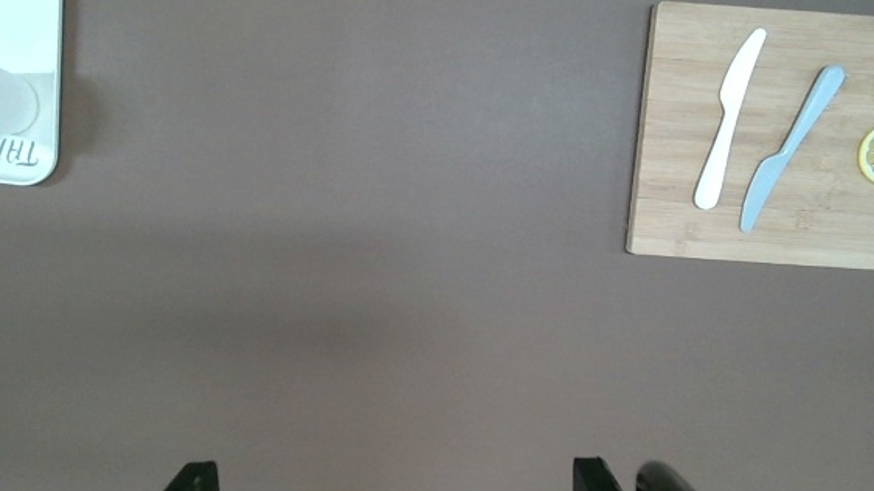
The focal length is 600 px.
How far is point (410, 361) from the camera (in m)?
0.62
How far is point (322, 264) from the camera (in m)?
0.60
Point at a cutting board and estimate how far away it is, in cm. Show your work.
Position in the image: (826, 216)
Edge pixels: (777, 263), (793, 12)
Size in the image = sqrt((793 - 777)**2 + (263 - 12)**2) = 252 px
Real size ~ 24.0 cm
Distance = focal length * real size / size in the image = 600 * 24.0 / 252 = 57.1 cm
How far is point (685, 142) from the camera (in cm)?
57.4
